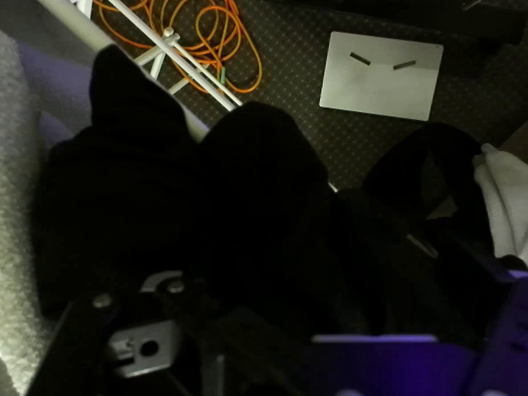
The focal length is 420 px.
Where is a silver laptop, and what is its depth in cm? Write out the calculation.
Location: (379, 76)
Endpoints: (324, 68), (436, 83)
Span in the image = sqrt((436 - 324)^2 + (83 - 68)^2) = 113 px
Physical span: about 30.0 cm
Depth = focal length * physical span / span in the image = 420 * 30.0 / 113 = 111.5 cm
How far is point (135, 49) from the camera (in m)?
1.109
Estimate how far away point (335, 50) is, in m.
1.118
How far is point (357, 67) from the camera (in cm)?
112.4
